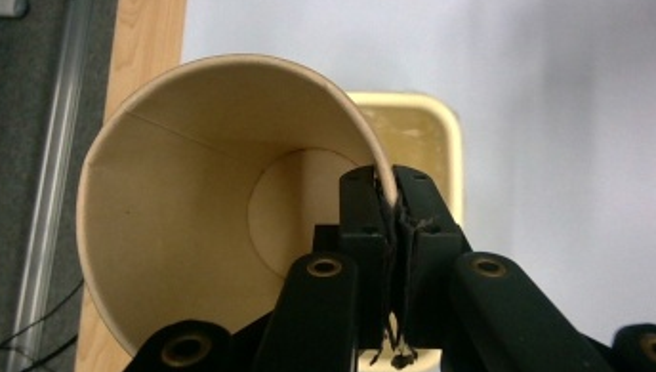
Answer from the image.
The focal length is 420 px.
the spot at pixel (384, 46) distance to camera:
400 mm
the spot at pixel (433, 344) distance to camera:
83 mm
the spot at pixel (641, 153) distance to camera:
343 mm
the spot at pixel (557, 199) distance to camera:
351 mm
